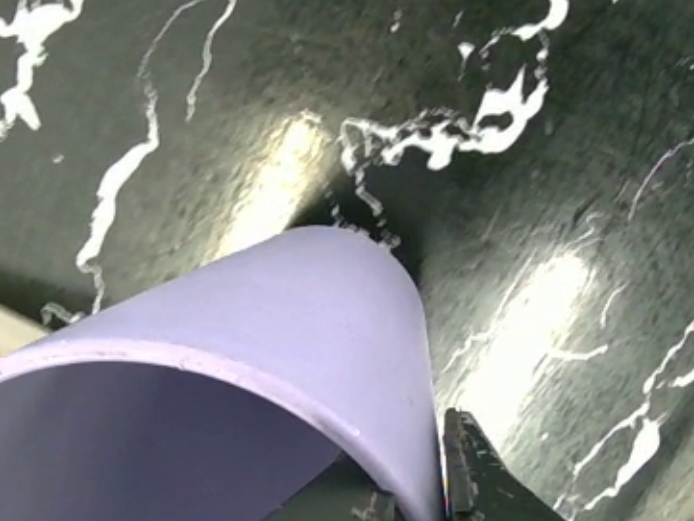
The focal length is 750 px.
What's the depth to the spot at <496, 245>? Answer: 24.0 centimeters
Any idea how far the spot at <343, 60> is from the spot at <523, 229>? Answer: 7.6 centimeters
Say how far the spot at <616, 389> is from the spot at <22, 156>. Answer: 20.9 centimeters
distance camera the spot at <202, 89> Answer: 24.3 centimeters
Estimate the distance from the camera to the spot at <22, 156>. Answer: 25.7 centimeters
